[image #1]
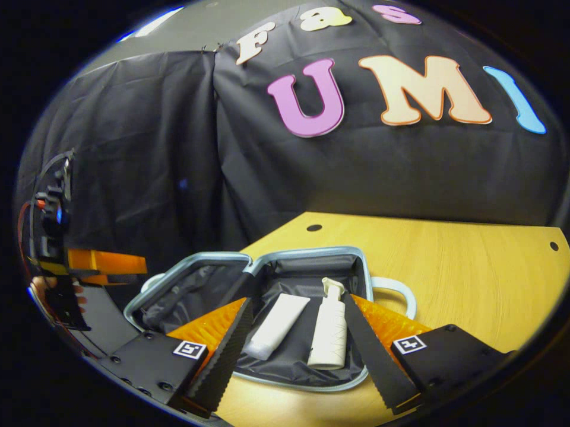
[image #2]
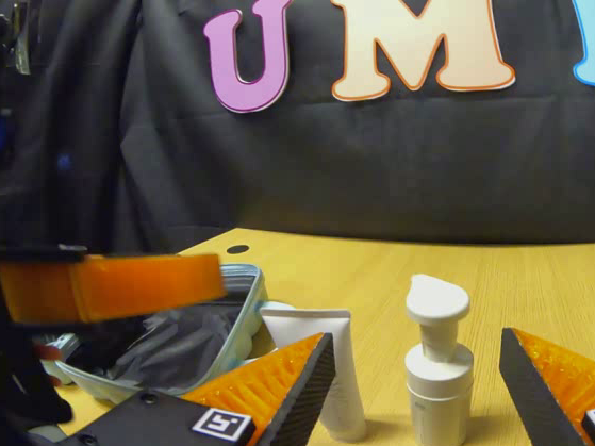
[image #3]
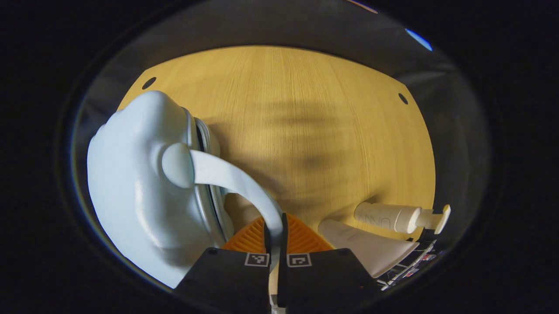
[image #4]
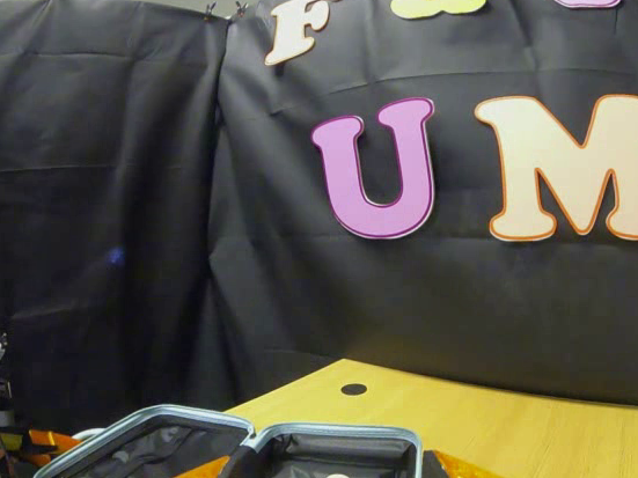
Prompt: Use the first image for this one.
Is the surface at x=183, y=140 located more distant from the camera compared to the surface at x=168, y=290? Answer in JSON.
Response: {"answer": true}

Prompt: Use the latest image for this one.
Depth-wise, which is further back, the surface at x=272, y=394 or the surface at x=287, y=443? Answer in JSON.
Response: {"answer": "surface at x=272, y=394"}

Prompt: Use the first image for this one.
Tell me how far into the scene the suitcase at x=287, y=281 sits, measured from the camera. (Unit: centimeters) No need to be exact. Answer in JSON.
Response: {"answer_cm": 37}

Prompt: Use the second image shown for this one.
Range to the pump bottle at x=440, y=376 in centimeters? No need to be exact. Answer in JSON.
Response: {"answer_cm": 18}

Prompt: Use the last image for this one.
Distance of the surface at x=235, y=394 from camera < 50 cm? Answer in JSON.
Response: {"answer": false}

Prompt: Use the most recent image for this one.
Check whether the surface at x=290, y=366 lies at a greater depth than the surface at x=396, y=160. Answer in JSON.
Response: {"answer": true}

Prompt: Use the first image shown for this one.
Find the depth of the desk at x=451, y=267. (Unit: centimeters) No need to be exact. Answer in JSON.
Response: {"answer_cm": 28}

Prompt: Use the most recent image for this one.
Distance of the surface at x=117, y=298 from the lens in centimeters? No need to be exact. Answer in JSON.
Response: {"answer_cm": 81}

